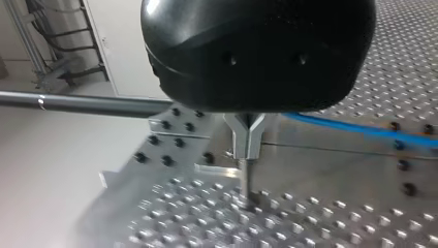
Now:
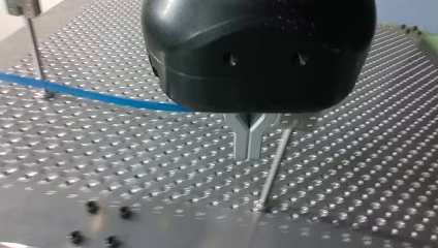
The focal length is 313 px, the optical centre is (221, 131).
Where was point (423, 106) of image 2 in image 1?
out of view
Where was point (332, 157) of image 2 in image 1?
out of view
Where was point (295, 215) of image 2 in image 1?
out of view
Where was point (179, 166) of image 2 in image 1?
out of view
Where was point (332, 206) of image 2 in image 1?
out of view
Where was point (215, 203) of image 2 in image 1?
out of view
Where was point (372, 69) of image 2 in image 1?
out of view
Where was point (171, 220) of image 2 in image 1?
out of view
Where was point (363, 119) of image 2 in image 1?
out of view
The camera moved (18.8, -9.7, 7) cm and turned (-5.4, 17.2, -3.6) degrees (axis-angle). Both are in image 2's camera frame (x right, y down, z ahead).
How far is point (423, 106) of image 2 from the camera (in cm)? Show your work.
Match in image 1: out of view, so can't triangulate
Depth ≈ 50.8 cm
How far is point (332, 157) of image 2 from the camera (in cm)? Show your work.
Match in image 1: out of view, so can't triangulate
Depth ≈ 38.3 cm
